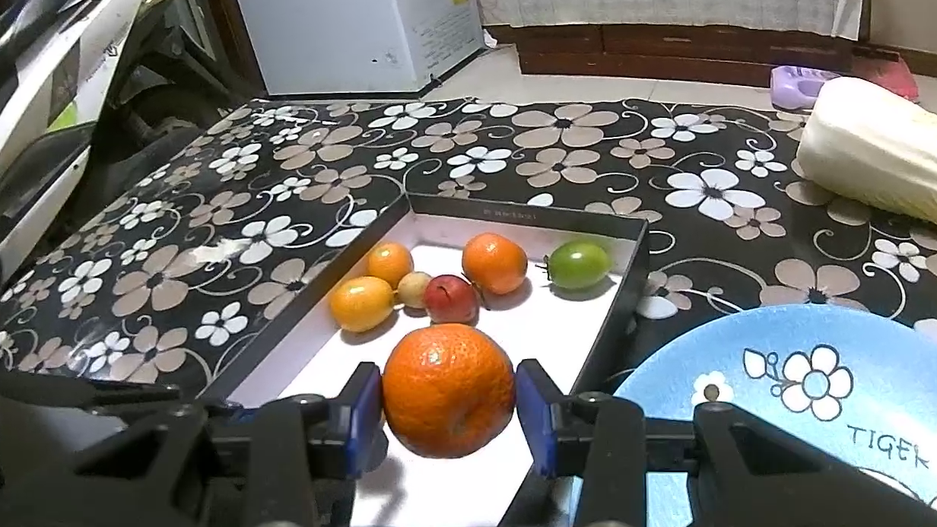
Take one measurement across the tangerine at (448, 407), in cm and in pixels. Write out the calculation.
Actual span ≈ 3.5 cm
Endpoints: (443, 324), (452, 458)
Span in the image = √((452 - 443)² + (458 - 324)²) = 134 px
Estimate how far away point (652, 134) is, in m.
0.49
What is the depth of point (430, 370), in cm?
13.7
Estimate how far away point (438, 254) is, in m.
0.40
